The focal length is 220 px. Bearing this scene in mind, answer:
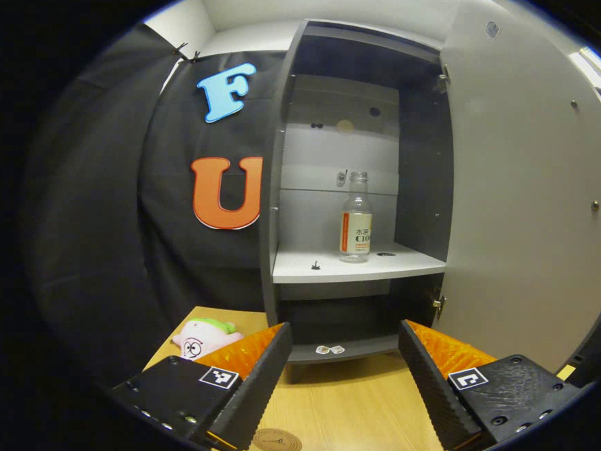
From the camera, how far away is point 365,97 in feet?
1.864

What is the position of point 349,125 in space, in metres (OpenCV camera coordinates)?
(0.131, -0.338, 0.578)

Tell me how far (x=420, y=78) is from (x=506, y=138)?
0.392 metres

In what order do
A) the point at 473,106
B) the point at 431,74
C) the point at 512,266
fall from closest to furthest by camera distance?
the point at 512,266
the point at 473,106
the point at 431,74

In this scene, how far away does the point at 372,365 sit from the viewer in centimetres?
43.2

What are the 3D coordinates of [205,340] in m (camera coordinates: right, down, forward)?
(-0.254, 0.309, 0.438)

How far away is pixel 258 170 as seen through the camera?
0.746m

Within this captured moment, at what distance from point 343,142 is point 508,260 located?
533mm

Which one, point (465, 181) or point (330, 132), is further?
point (330, 132)

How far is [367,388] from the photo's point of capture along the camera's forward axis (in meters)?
0.352

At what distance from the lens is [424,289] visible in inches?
17.11

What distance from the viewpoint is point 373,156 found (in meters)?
0.594

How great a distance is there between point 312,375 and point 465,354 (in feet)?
1.595

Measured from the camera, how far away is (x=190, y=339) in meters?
0.429

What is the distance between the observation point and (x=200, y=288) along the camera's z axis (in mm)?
778

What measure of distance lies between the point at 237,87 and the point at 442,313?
3.641 feet

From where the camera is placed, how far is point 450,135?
344mm

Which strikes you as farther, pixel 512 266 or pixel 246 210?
pixel 246 210

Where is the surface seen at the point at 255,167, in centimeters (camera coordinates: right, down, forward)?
(-16.7, -22.9, 74.4)

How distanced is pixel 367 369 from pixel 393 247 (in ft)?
1.262

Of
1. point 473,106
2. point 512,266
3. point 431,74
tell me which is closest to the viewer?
point 512,266

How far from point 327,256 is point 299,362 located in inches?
10.37

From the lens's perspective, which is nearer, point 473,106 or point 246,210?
point 473,106
